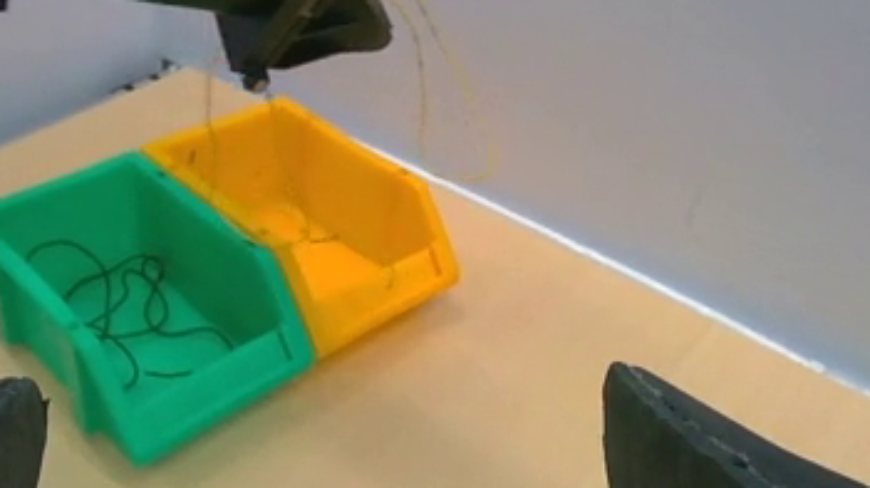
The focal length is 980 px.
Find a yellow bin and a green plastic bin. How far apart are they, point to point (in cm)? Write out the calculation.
Yellow bin: at (353, 226), depth: about 66.5 cm
Green plastic bin: at (154, 310), depth: about 60.9 cm
Gap in the image plane: about 13.4 cm
Depth gap = 66.5 - 60.9 = 5.6 cm
Distance = sqrt(gap in the image plane^2 + depth gap^2) = sqrt(13.4^2 + 5.6^2) = 14.5 cm
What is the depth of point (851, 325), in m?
0.594
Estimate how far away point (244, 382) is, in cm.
52.5
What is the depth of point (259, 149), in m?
0.675
